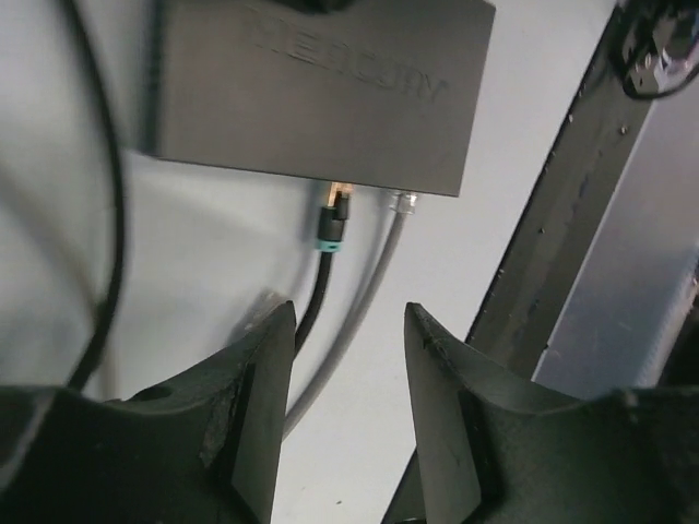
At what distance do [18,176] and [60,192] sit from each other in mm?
12

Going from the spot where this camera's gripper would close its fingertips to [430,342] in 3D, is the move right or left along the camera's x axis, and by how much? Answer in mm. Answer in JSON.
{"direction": "right", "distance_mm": 21}

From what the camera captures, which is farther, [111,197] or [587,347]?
[587,347]

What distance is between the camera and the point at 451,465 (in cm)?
8.2

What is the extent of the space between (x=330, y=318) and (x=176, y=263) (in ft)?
0.299

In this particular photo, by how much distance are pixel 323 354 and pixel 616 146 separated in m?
0.333

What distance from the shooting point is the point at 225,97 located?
0.150 meters

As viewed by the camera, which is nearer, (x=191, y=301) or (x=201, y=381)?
(x=201, y=381)

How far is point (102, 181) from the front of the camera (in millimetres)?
154

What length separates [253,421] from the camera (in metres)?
0.090

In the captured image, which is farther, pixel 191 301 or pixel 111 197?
pixel 191 301

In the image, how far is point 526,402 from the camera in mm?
68

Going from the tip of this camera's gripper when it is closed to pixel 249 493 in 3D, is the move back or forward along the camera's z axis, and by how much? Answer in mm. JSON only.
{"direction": "back", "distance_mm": 63}

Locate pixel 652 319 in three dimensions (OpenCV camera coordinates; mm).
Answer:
(415, 74, 585)

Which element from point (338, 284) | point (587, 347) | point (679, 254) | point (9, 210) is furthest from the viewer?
point (679, 254)

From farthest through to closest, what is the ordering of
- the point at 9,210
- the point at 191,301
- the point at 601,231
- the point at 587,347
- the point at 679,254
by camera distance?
the point at 679,254, the point at 587,347, the point at 601,231, the point at 191,301, the point at 9,210

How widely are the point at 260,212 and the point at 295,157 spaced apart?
0.036 metres

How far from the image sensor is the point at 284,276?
21.3cm

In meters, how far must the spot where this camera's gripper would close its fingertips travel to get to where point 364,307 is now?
0.099

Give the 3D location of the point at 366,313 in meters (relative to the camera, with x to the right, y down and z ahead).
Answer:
(0.008, 0.028, 0.251)

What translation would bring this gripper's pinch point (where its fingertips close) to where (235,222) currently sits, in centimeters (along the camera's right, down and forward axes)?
(-5.0, -3.7, 4.0)

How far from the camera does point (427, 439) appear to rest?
0.353 ft

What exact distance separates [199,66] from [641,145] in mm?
437

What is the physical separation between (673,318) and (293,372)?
67.1 centimetres

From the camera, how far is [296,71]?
163 millimetres

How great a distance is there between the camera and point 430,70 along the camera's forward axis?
0.669 feet

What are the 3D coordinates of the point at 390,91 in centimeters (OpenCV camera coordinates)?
(1.7, -7.9, 19.3)
